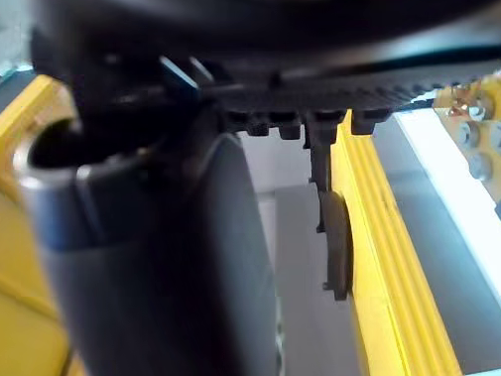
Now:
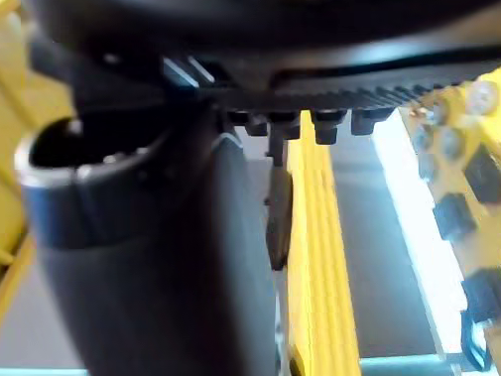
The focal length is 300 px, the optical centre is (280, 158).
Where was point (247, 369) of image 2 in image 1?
on the gripper
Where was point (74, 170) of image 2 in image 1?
on the gripper
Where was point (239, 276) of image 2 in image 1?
on the gripper
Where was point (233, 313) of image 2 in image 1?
on the gripper
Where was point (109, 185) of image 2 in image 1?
on the gripper
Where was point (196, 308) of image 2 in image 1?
on the gripper
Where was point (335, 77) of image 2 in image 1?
on the gripper
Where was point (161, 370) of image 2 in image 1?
on the gripper
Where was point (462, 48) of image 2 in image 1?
on the gripper
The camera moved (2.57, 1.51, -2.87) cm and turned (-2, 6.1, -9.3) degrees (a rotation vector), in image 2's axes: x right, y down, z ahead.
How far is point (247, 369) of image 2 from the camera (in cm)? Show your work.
Match in image 1: it moves with the camera, so can't triangulate
Depth by eye: about 7.8 cm
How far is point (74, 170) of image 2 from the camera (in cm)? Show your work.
Match in image 1: it moves with the camera, so can't triangulate
Depth by eye: about 4.9 cm
